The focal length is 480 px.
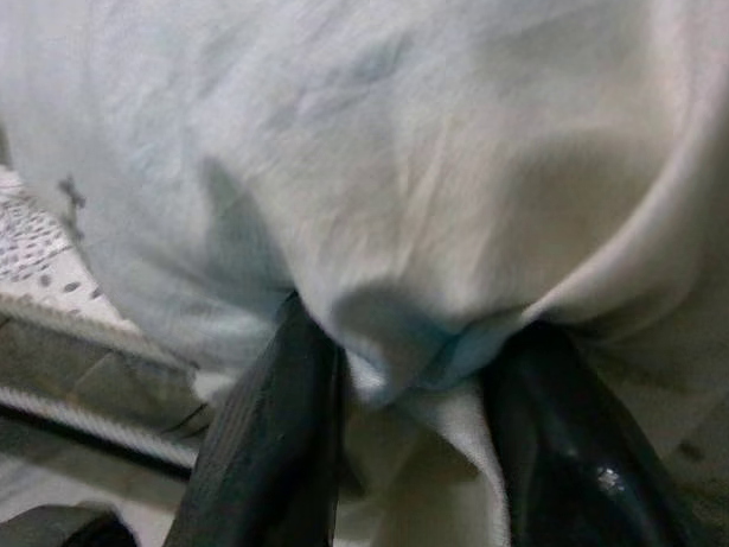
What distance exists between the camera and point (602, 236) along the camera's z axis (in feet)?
0.207

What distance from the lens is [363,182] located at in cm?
6.3

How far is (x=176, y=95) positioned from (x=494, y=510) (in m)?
0.083

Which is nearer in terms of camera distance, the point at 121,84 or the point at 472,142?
the point at 472,142

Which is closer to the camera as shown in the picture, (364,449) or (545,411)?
(545,411)

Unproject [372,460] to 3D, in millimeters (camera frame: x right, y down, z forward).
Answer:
(2, 35, 90)

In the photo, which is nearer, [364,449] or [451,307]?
[451,307]

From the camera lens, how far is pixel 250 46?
7.2cm

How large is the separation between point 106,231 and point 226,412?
7.4cm

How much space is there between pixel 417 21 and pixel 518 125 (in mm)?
19

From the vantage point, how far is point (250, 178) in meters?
0.068

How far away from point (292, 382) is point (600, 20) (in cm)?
6.1

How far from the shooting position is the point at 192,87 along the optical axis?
79 millimetres

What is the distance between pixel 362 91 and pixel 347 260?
0.023 m

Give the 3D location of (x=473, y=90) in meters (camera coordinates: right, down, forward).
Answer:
(0.014, -0.023, 0.062)

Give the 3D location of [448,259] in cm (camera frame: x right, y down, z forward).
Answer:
(1.1, -0.2, 6.2)

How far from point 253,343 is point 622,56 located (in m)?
0.079

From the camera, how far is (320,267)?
0.065 meters

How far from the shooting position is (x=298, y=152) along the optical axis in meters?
0.066

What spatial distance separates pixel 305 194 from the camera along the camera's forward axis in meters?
0.065

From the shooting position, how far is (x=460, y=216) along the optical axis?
61mm
